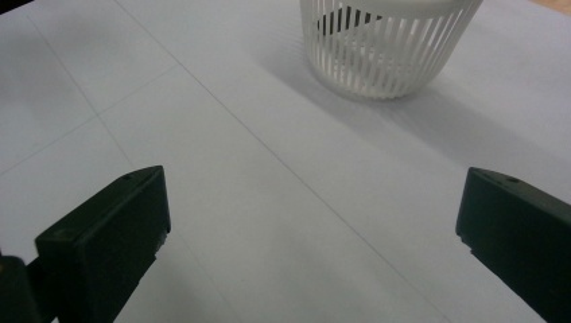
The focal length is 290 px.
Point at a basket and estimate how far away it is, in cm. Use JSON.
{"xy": [392, 50], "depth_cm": 19.8}
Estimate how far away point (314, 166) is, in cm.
22.5
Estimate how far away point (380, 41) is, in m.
0.193
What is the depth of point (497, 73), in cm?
25.3
